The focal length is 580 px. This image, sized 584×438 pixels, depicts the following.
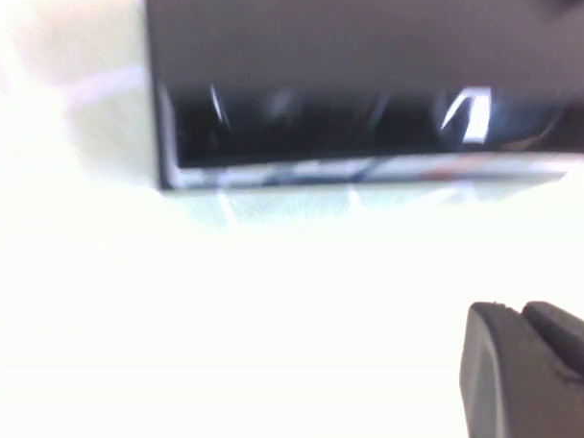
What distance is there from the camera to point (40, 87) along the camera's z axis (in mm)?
232

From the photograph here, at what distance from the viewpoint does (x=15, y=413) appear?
0.731 feet

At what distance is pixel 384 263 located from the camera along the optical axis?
254mm

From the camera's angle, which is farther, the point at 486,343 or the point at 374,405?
the point at 374,405

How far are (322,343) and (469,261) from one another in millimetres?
76

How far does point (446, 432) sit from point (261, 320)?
3.69 inches

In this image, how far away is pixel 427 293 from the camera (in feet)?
0.839

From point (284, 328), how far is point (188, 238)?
0.055 metres

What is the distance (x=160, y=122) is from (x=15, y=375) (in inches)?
4.49

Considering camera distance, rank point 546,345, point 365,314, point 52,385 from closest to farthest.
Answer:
point 546,345
point 52,385
point 365,314

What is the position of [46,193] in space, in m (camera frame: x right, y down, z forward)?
(-0.097, -0.010, 0.230)

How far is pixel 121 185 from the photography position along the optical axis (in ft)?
0.776

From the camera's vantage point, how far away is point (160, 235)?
23.9 centimetres

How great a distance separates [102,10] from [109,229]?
0.088 metres

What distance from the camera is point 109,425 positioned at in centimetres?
22.7

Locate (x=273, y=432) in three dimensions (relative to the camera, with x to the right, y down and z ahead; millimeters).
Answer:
(-8, 88, 238)

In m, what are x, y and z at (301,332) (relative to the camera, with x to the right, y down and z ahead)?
(0.004, 0.048, 0.246)

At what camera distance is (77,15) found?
9.24 inches

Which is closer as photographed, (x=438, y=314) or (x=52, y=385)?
(x=52, y=385)

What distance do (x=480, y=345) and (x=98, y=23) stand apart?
0.201 m

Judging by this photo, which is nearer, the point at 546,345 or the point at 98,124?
the point at 546,345

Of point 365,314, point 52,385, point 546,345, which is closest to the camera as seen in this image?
point 546,345

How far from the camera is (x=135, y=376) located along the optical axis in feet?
0.765
